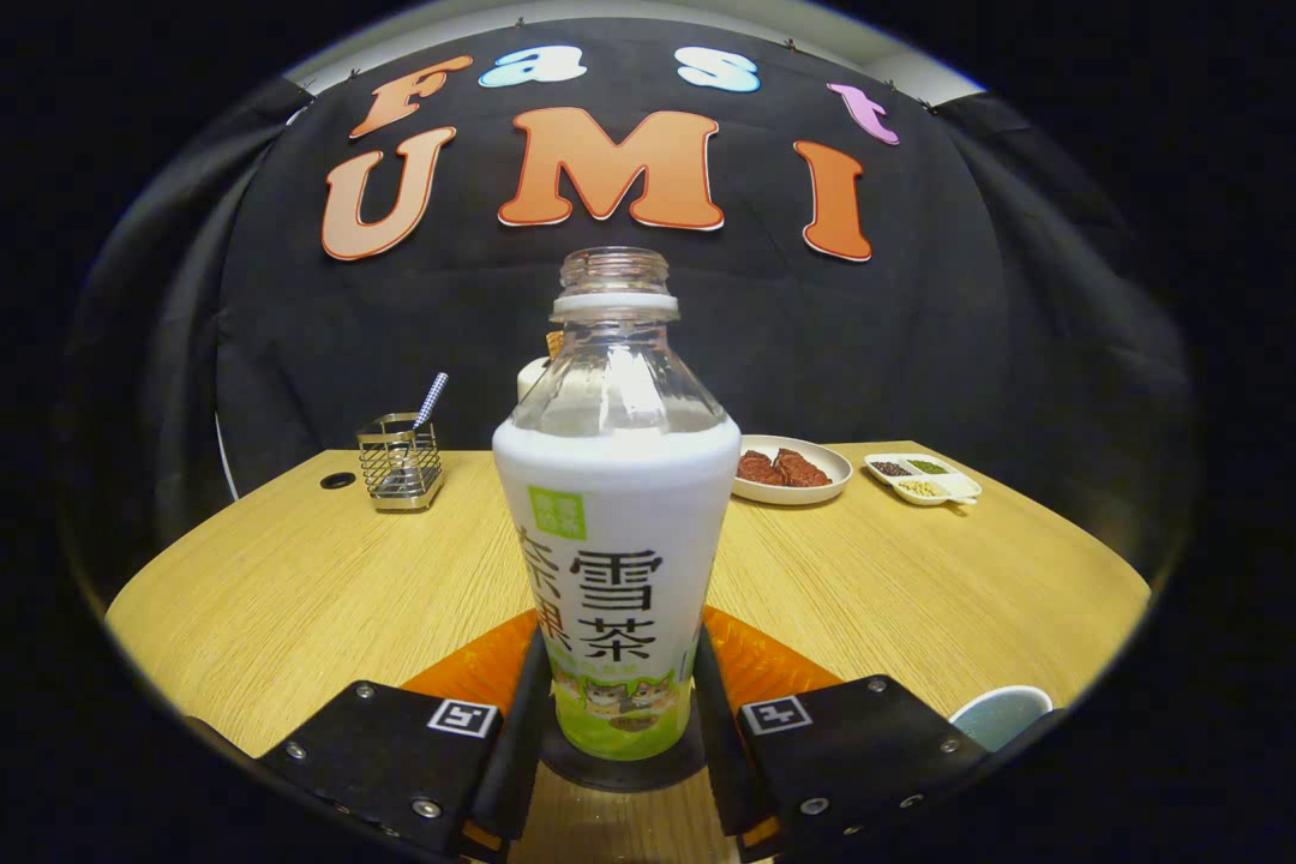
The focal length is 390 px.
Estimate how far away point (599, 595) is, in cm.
8.2
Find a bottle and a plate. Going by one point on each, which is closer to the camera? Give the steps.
Bottle: pixel (615, 439), depth: about 7.2 cm
Plate: pixel (828, 460), depth: about 44.3 cm
Compare the depths: 7.2 < 44.3
Closer to the camera: bottle
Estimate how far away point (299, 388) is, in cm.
51.1
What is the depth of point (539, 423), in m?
0.078
